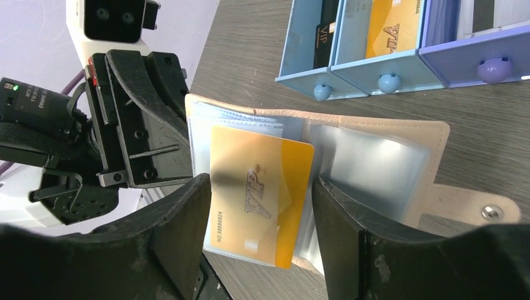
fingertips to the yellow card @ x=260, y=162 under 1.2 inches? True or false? true
